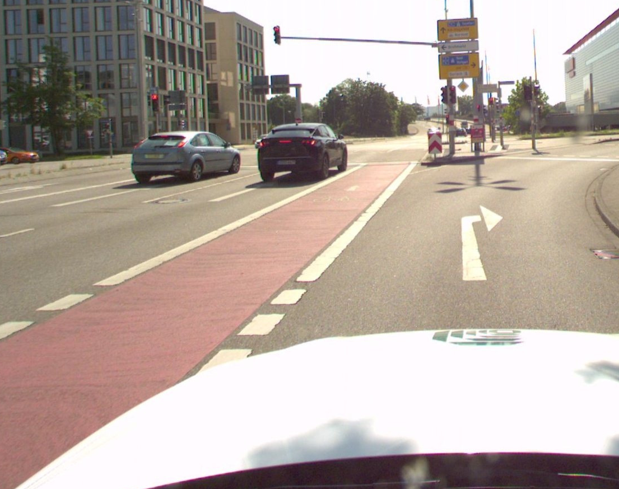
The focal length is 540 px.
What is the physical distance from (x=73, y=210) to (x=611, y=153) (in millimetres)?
17916

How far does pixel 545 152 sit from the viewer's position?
21989 millimetres

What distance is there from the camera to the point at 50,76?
204ft

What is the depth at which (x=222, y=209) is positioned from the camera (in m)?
11.6

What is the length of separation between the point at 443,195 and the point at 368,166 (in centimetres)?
920

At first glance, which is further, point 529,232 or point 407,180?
point 407,180

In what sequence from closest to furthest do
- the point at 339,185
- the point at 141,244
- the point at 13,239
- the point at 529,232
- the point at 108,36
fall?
the point at 529,232
the point at 141,244
the point at 13,239
the point at 339,185
the point at 108,36

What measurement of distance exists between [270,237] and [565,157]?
1517 cm

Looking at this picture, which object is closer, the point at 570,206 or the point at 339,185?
the point at 570,206

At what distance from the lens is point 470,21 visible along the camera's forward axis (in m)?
23.0

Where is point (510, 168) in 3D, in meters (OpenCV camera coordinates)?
(6.37, -2.22, 16.51)

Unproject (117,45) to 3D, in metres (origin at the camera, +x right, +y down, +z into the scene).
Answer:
(-22.47, -24.16, 72.17)

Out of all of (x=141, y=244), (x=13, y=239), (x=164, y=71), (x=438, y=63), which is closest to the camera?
(x=141, y=244)

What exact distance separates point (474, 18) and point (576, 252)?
22.1m

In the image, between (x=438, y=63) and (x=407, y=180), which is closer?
(x=407, y=180)

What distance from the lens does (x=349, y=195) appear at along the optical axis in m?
12.5

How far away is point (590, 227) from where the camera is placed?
7.41 meters

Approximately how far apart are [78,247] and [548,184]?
940 centimetres

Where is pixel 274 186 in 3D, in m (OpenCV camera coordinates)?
(-0.83, -1.58, 15.69)

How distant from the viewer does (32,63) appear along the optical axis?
75.3 metres

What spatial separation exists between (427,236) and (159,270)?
3263 mm

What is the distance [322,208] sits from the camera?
10812 millimetres

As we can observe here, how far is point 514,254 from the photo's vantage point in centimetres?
624
